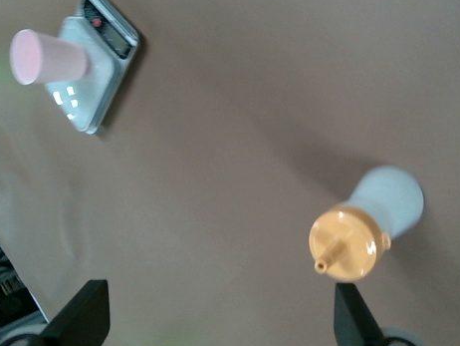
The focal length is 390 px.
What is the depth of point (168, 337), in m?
0.644
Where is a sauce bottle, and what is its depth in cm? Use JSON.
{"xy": [371, 229], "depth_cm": 28.1}
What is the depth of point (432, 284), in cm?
40.8
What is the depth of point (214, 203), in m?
0.554
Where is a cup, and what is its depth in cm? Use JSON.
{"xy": [49, 59], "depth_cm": 54.2}
